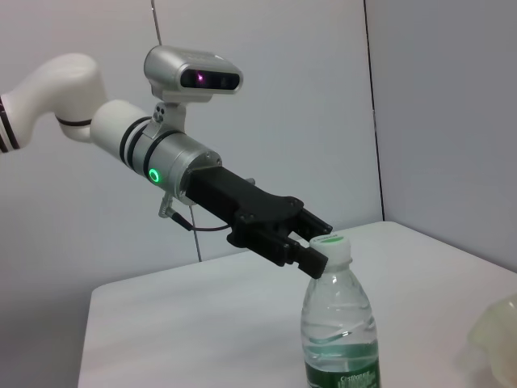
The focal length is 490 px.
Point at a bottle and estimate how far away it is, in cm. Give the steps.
Position in the image: (329, 367)
Edge pixels: (301, 314), (370, 309)
Apparent size = sqrt((370 - 301)**2 + (314 - 309)**2) = 69 px
Physical size ~ 5.6 cm
Distance from the camera = focal length * physical size / apparent size = 490 * 5.6 / 69 = 39.8 cm
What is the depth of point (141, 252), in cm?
91.8
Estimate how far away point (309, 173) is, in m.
0.984
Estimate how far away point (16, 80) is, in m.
0.801
